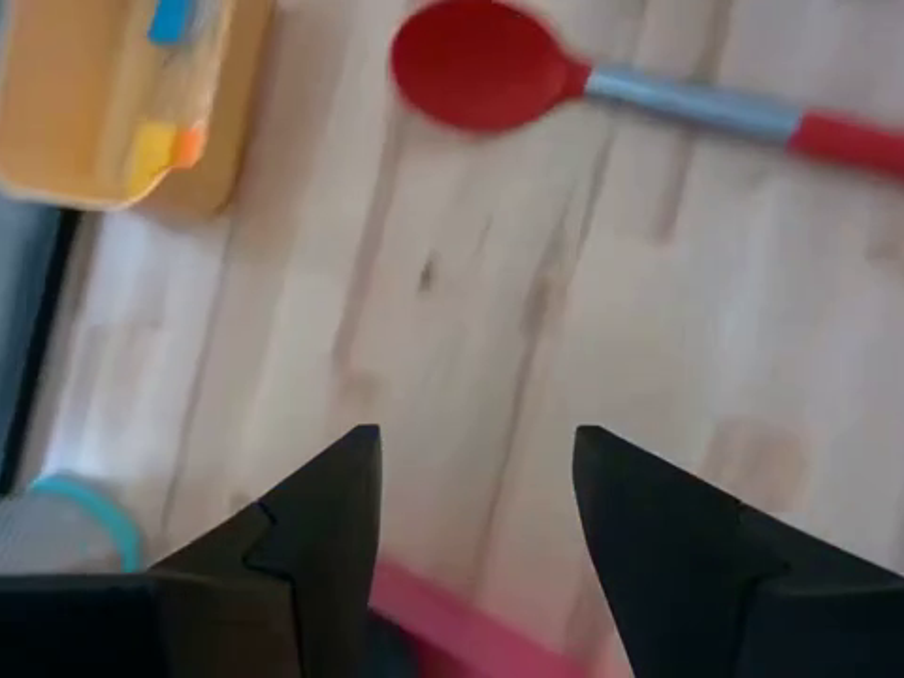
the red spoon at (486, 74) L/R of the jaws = right
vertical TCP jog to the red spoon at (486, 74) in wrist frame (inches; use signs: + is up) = +3.2
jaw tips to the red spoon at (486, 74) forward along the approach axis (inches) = 10.5
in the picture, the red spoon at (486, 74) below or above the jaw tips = above
